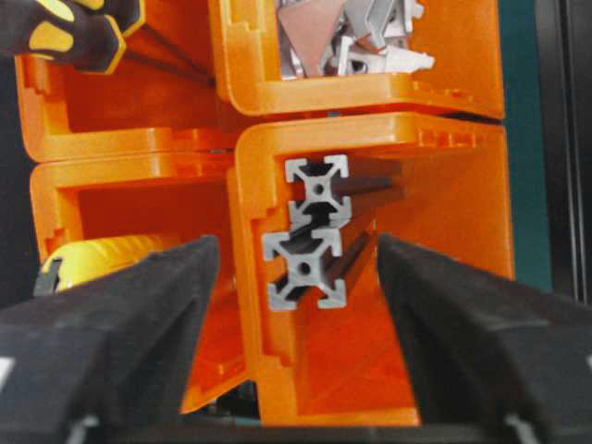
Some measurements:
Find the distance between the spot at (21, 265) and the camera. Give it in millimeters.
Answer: 383 millimeters
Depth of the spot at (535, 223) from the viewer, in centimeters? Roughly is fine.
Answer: 31 centimeters
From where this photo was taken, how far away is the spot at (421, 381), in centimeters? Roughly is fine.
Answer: 13 centimeters
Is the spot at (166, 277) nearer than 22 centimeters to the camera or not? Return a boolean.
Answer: true
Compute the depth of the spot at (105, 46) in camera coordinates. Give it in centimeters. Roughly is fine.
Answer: 23 centimeters
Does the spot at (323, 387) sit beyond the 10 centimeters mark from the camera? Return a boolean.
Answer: true
